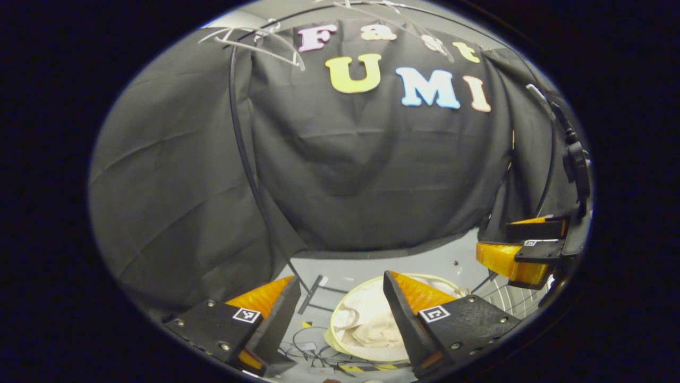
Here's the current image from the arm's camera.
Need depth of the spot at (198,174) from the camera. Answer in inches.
About 22.7 in
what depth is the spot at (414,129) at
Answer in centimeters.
About 77.0 cm
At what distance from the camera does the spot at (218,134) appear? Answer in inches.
About 26.0 in
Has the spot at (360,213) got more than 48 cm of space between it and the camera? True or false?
True
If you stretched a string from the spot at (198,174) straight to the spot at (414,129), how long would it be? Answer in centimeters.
About 108.9 cm
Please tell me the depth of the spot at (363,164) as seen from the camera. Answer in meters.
About 0.877 m
